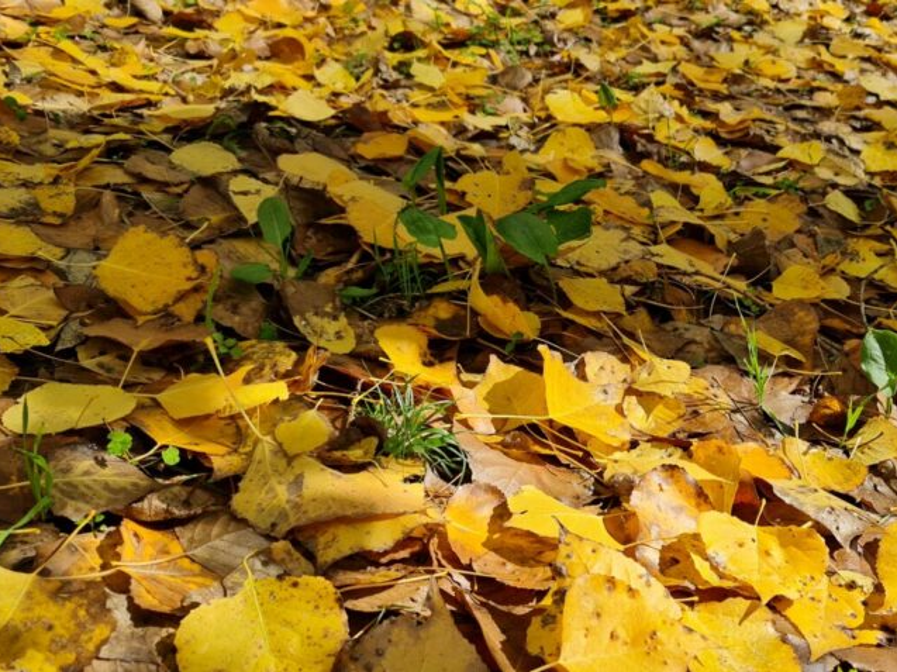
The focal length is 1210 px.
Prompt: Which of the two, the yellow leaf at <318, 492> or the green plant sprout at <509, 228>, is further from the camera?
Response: green plant sprout

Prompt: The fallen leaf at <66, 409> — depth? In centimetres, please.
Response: 57.2

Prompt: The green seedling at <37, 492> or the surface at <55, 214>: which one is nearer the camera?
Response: green seedling at <37, 492>

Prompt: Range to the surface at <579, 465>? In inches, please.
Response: 24.9

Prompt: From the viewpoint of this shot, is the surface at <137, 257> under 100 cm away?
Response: yes

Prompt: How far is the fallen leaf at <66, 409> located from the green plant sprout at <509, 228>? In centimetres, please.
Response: 26.8

